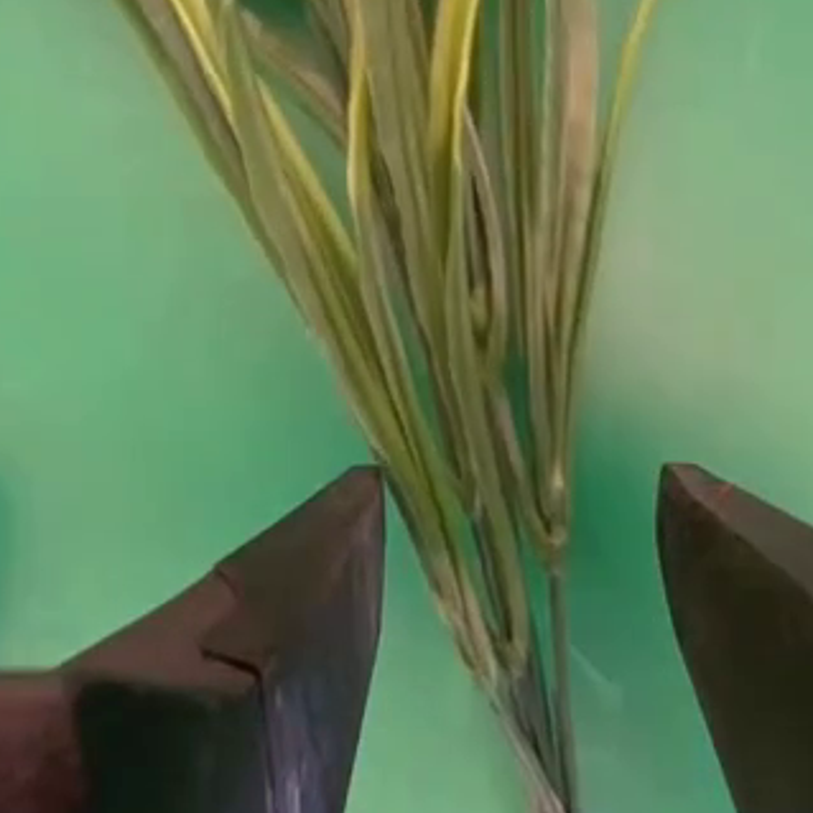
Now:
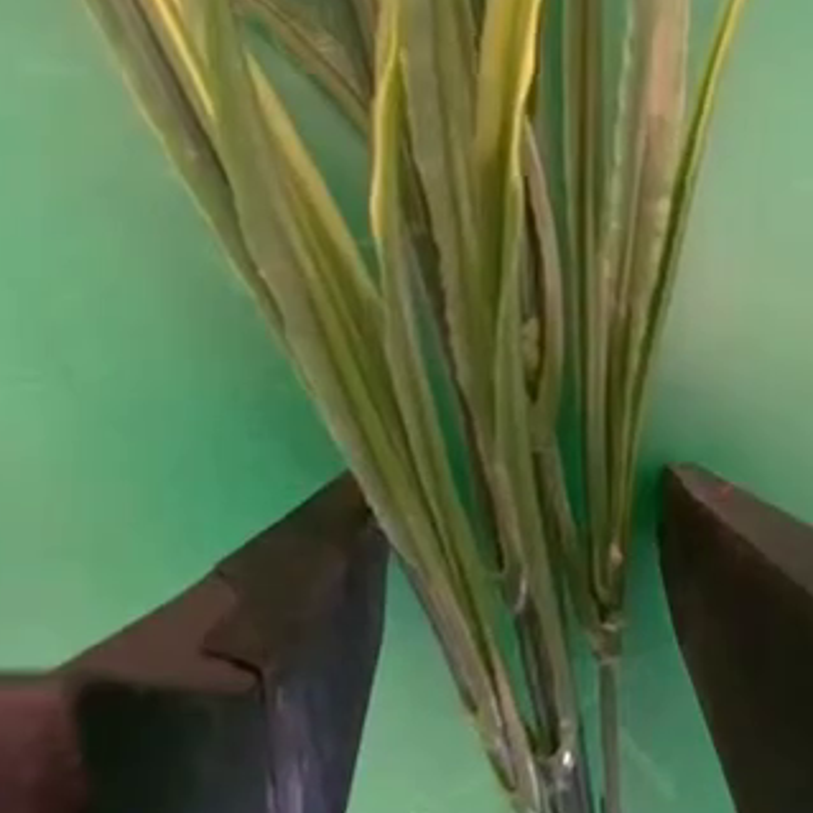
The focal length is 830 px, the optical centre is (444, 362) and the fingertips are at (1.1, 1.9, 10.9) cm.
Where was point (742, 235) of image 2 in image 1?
[663, 230]
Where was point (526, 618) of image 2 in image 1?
[482, 527]
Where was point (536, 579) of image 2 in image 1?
[489, 496]
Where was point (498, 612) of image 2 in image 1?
[458, 518]
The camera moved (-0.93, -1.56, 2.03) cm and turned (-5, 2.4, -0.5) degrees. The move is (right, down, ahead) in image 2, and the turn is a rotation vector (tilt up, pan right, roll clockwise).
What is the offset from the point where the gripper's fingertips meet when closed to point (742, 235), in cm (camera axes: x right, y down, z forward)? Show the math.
Match in image 1: (663, 230)
Lens distortion: small
Without the rotation = (663, 230) rotated by (5, -2.4, 0.5) degrees = (631, 158)
Shift in x = 631 - 742 = -111 px
Pixels from centre = 631 - 444 = 187 px
Depth = (focal length * move right - pixels from centre * move ahead) / shift = (830 * (-0.93) - 187 * 2.03) / (-111) = (-771.9 - 379.61) / (-111) = -1151.51 / (-111) = 10.4 cm
Right of the camera = (x - centre x) * depth / focal length = (742 - 444) * 10.4 / 830 = 3.7 cm
Down from the camera = (y - centre y) * depth / focal length = (235 - 362) * 10.4 / 830 = -1.6 cm
From the fingertips = (right, down, depth) - fingertips = (3.7, -1.6, 10.4) - (1.1, 1.9, 10.9) = (2.6, -3.5, -0.5) cm
Would the fingertips close on that exact spot? no
